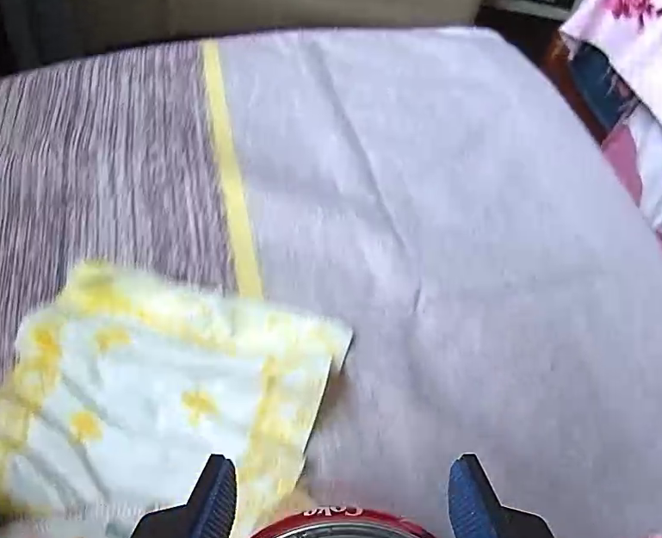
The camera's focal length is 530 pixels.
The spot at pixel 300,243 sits 24.5 centimetres from the camera.
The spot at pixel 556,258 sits 26.5 centimetres from the camera.
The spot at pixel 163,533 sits 8.2 centimetres from the camera.
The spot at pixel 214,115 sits 28.9 centimetres from the camera.
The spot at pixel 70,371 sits 18.8 centimetres from the camera.
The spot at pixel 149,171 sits 25.8 centimetres from the camera.
